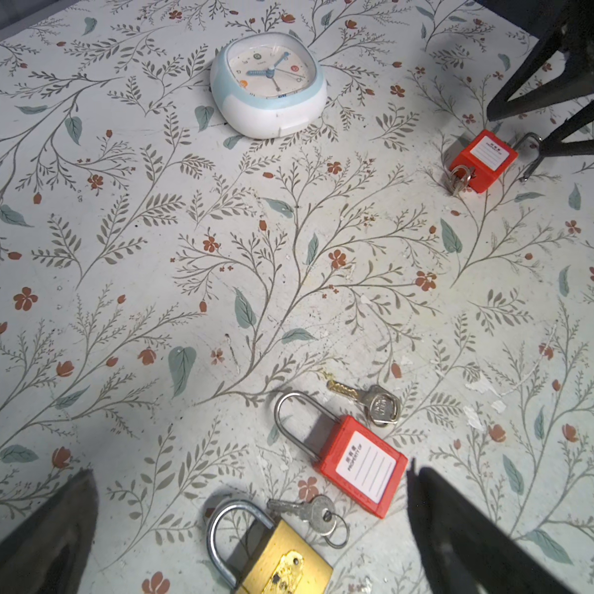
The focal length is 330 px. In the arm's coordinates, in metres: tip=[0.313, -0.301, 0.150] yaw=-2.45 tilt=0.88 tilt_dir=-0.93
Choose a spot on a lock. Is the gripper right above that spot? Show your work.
Lock: pixel (288, 568)
Where the gripper would land: (238, 470)
Gap right in the picture ≈ 0.028 m
Gap up in the picture ≈ -0.046 m
Picture right, in the arm's axes = (cos(yaw), sin(yaw)) = (cos(-2.45), sin(-2.45)) = (-0.770, -0.638)
Picture up, in the arm's axes = (-sin(yaw), cos(yaw)) = (0.638, -0.770)
Move = gap right × picture right + gap up × picture up = 0.028 × (-0.770, -0.638) + (-0.046) × (0.638, -0.770) = (-0.051, 0.018) m
New position = tip + move = (0.313, -0.301) + (-0.051, 0.018) = (0.262, -0.283) m
Distance to move = √((-0.051)² + 0.018²) = 0.054 m
Lined up (within 0.02 m)? 0.054 ≥ 0.02, so no
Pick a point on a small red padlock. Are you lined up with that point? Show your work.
Small red padlock: pixel (357, 461)
Where the gripper would land: (238, 470)
Gap right in the picture ≈ 0.074 m
Gap up in the picture ≈ 0.005 m
Picture right, in the arm's axes = (cos(yaw), sin(yaw)) = (cos(-2.45), sin(-2.45)) = (-0.770, -0.638)
Picture up, in the arm's axes = (-sin(yaw), cos(yaw)) = (0.638, -0.770)
Move = gap right × picture right + gap up × picture up = 0.074 × (-0.770, -0.638) + 0.005 × (0.638, -0.770) = (-0.054, -0.051) m
New position = tip + move = (0.313, -0.301) + (-0.054, -0.051) = (0.259, -0.352) m
Distance to move = √((-0.054)² + (-0.051)²) = 0.074 m
Lined up (within 0.02 m)? 0.074 ≥ 0.02, so no
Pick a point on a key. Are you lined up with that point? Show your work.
Key: pixel (380, 405)
Where the gripper would land: (238, 470)
Gap right in the picture ≈ 0.101 m
Gap up in the picture ≈ 0.039 m
Picture right, in the arm's axes = (cos(yaw), sin(yaw)) = (cos(-2.45), sin(-2.45)) = (-0.770, -0.638)
Picture up, in the arm's axes = (-sin(yaw), cos(yaw)) = (0.638, -0.770)
Move = gap right × picture right + gap up × picture up = 0.101 × (-0.770, -0.638) + 0.039 × (0.638, -0.770) = (-0.053, -0.094) m
New position = tip + move = (0.313, -0.301) + (-0.053, -0.094) = (0.260, -0.395) m
Distance to move = √((-0.053)² + (-0.094)²) = 0.108 m
Lined up (within 0.02 m)? 0.108 ≥ 0.02, so no
